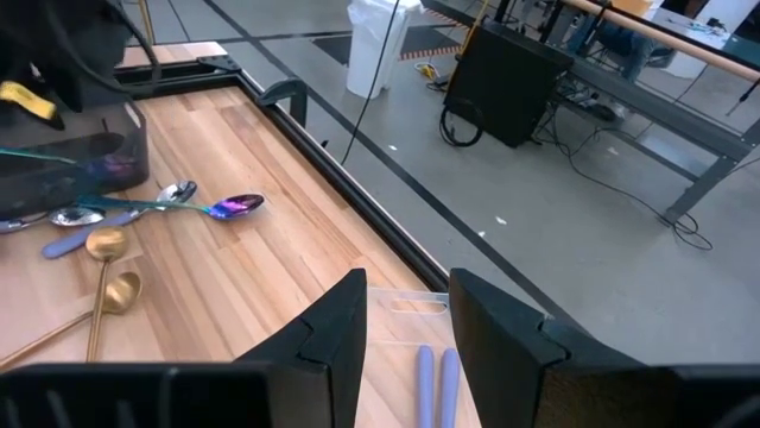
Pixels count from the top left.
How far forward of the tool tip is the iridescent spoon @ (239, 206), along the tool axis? I'd say 35 cm.
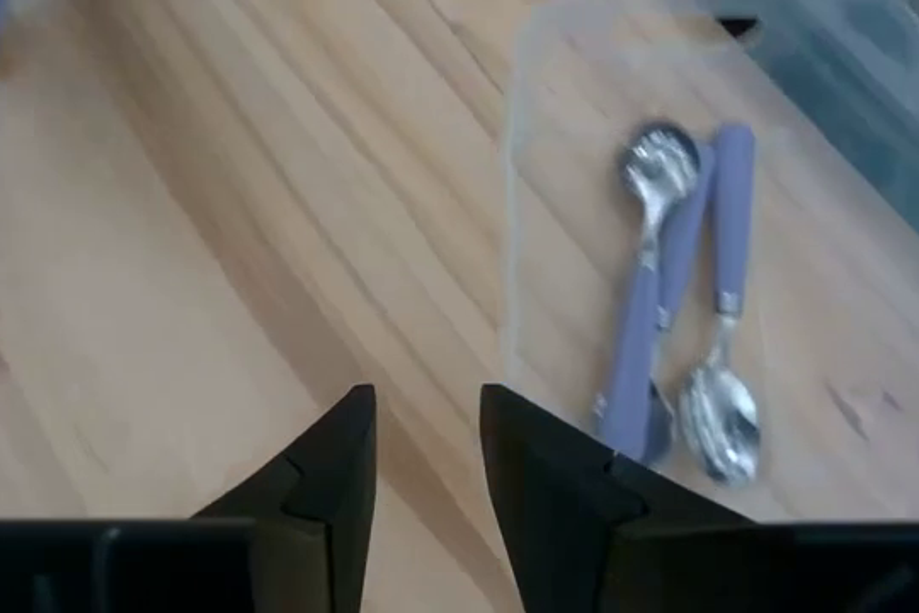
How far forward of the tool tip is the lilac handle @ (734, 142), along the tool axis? I'd say 19 cm.
